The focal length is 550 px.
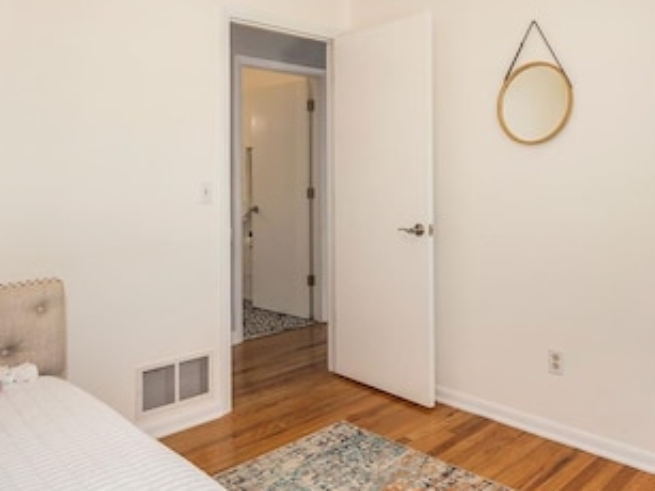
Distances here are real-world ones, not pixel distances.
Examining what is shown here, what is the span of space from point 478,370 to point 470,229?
0.73m

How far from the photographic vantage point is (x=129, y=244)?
264cm

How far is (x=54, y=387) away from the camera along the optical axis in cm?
193

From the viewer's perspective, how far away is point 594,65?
2.23 meters

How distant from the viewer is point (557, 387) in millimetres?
2531

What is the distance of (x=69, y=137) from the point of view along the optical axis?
2.43 metres

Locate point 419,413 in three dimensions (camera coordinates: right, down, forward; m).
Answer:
(0.49, 0.85, 2.92)

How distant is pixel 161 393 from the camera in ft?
9.26

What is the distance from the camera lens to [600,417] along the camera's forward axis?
239cm

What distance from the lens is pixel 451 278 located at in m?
2.94

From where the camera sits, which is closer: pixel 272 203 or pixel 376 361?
pixel 376 361

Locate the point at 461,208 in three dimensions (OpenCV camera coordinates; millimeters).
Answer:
(722, -208, 2843)

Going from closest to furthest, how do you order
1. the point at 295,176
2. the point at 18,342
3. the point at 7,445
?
the point at 7,445 → the point at 18,342 → the point at 295,176

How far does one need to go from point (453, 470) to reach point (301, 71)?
321 centimetres

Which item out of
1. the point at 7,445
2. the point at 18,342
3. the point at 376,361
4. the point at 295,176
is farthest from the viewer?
the point at 295,176

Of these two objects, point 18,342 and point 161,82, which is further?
point 161,82

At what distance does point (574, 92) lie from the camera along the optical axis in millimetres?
2306

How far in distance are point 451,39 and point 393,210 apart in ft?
3.18

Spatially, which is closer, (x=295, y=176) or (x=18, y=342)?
(x=18, y=342)

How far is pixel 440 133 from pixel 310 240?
2135 mm

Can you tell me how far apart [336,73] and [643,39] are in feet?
5.79

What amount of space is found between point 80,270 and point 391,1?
7.13 feet

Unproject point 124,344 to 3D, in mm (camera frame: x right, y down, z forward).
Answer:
(-904, 431, 2672)
